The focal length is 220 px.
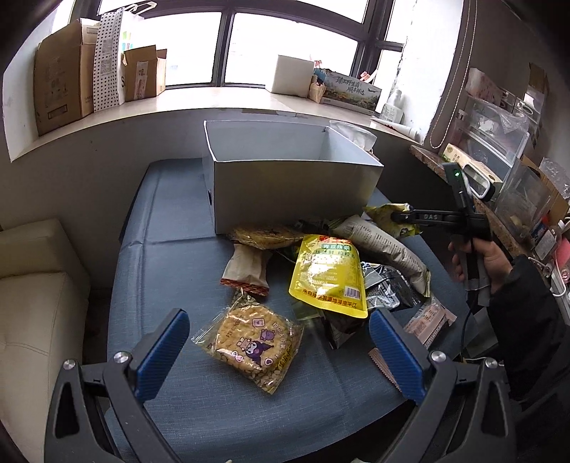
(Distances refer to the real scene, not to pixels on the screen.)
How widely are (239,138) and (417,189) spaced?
32.54 inches

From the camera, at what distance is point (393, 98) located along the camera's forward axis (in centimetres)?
68.7

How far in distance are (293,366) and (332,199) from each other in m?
0.265

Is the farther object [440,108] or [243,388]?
[440,108]

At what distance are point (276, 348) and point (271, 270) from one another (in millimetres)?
115

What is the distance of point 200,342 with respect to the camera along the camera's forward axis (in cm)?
19.4

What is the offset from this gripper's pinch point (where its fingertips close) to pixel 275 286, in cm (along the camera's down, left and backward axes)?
(1.6, 0.8, -15.0)

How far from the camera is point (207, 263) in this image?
0.284 m

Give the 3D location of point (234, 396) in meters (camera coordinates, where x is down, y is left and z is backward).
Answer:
(0.148, 0.047, -0.178)

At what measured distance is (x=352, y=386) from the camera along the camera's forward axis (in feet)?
0.655

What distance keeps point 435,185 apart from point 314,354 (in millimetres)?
1047

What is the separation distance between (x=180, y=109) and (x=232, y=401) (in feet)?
1.835

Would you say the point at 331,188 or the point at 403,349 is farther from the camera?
the point at 331,188

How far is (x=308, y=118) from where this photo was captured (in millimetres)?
513

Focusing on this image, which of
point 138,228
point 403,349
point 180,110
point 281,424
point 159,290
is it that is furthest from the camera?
point 180,110

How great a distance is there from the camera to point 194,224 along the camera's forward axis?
0.330 meters

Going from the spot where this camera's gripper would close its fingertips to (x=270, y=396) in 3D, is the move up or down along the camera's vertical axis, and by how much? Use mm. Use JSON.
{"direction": "down", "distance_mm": 116}

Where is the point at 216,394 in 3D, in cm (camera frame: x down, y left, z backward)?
(14.7, 6.4, -17.5)

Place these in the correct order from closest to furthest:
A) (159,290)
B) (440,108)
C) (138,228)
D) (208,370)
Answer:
(208,370) → (159,290) → (138,228) → (440,108)

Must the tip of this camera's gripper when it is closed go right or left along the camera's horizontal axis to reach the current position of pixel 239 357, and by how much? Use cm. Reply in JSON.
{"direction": "left", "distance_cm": 4.0}

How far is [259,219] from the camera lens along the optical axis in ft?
1.087

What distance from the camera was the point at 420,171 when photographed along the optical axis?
2.484 ft

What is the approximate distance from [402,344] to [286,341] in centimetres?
15.6

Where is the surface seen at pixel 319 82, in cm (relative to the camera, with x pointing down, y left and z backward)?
(-67.4, -15.7, -70.5)

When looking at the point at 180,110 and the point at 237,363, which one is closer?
the point at 237,363

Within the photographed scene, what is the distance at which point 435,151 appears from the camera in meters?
0.673

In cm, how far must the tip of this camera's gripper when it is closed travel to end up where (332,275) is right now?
12.4
